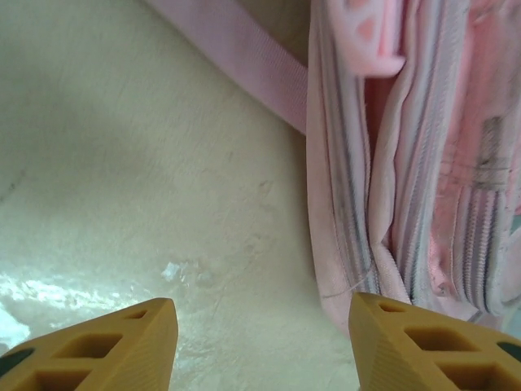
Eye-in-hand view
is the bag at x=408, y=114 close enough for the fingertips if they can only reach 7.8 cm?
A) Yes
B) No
B
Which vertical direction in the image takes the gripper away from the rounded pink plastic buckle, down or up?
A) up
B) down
B
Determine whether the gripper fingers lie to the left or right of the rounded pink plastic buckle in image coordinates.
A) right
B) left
B
